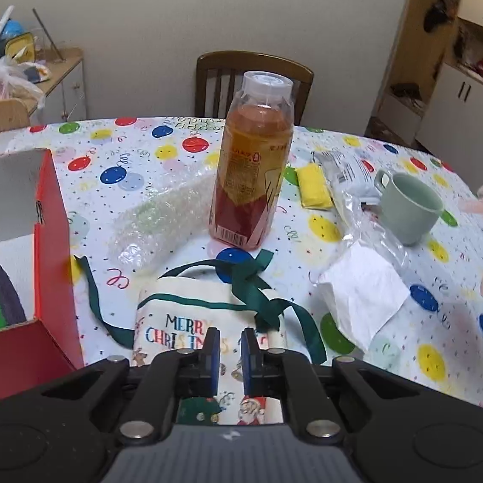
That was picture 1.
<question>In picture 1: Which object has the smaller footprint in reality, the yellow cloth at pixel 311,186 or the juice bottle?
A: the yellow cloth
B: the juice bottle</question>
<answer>A: the yellow cloth</answer>
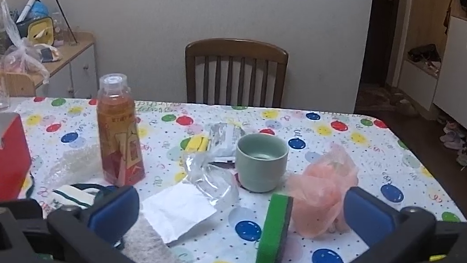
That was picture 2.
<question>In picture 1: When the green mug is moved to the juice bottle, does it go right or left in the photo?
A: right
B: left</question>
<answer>B: left</answer>
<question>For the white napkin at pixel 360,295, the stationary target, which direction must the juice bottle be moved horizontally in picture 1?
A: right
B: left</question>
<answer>A: right</answer>
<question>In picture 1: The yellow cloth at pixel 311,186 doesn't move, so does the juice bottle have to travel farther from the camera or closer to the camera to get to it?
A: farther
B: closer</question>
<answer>A: farther</answer>
